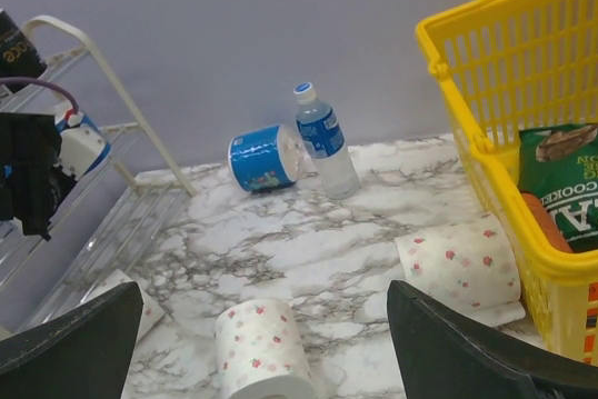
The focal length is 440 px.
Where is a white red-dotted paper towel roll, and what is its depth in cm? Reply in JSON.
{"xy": [267, 386], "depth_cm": 47.6}
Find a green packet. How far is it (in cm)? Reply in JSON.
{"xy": [570, 166], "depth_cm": 53.0}
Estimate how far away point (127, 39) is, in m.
0.858
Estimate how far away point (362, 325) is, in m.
0.585
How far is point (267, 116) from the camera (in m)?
0.893
